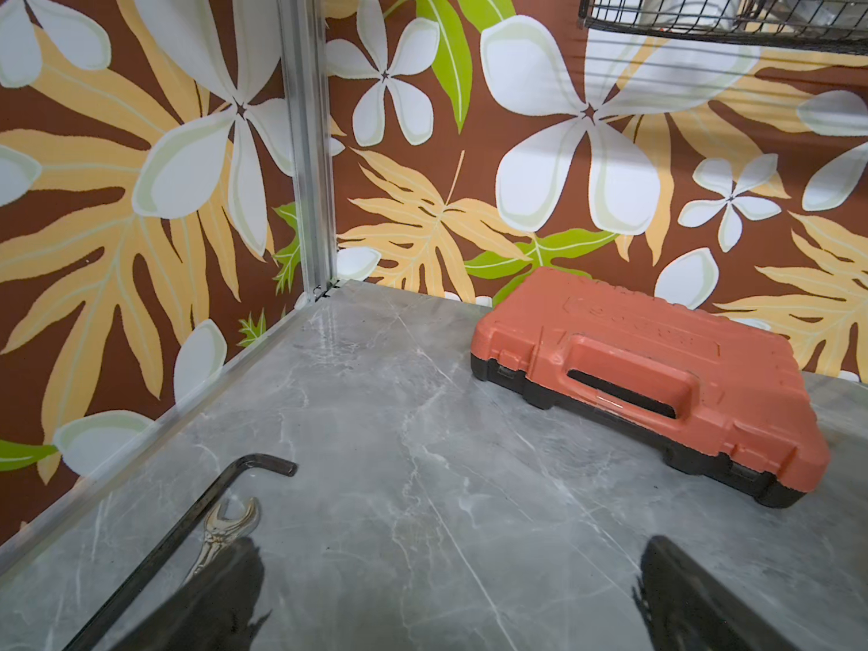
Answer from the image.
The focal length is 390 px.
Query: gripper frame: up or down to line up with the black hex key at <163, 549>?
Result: down
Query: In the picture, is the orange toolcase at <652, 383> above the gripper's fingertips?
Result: yes
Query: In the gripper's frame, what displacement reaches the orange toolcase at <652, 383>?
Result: right by 0.168 meters; down by 0.085 meters; forward by 0.208 meters
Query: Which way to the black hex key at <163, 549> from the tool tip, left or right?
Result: left
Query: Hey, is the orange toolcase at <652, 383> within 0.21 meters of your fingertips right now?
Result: no
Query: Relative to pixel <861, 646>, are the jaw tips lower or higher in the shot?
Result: higher
